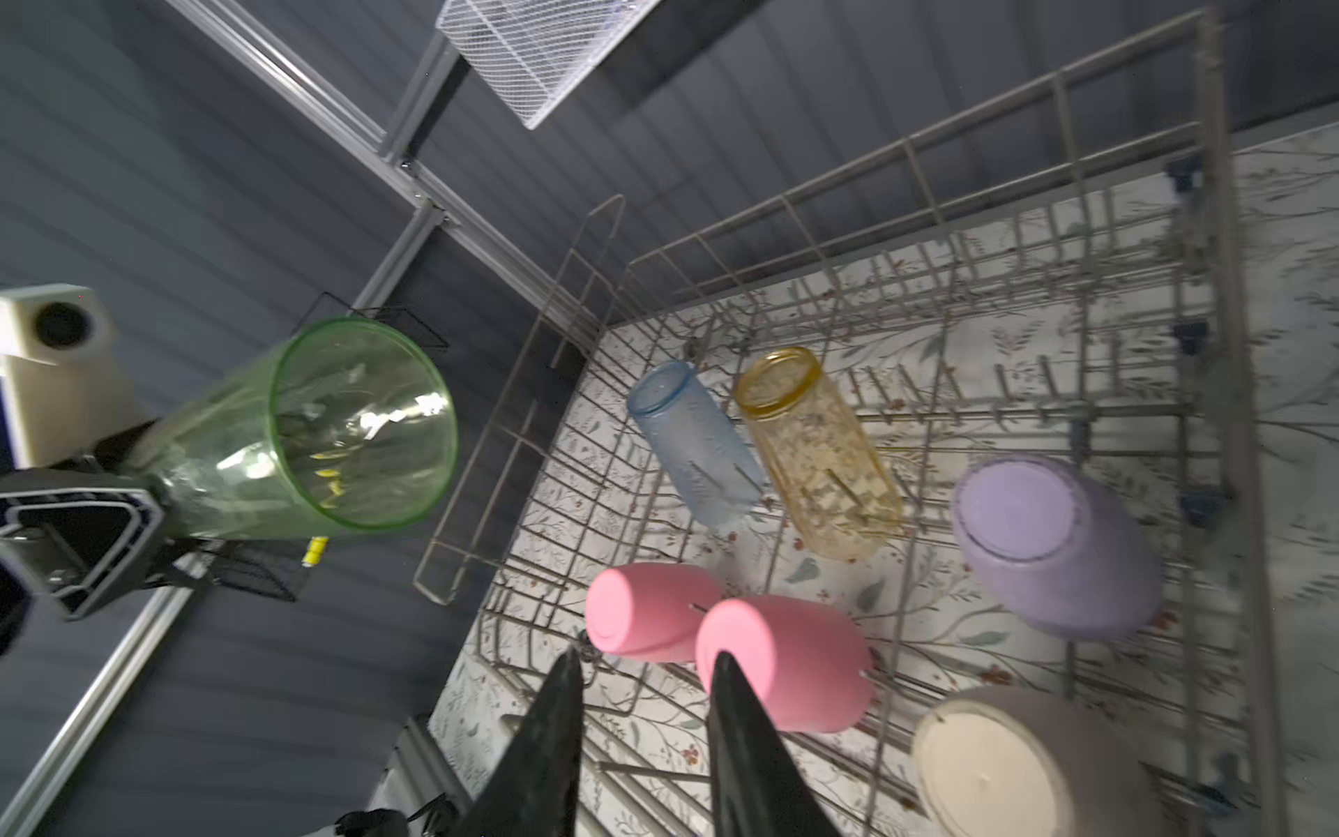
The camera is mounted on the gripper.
<question>If this photo were rotated a quarter turn clockwise, would the green cup seen at (365,423) end up above or below the lavender cup seen at (1048,536)?
a) above b) below</question>
<answer>a</answer>
<question>Turn the picture a quarter turn clockwise: would the lavender cup seen at (1048,536) be below or above the green cup seen at (365,423)?
a) below b) above</question>
<answer>a</answer>
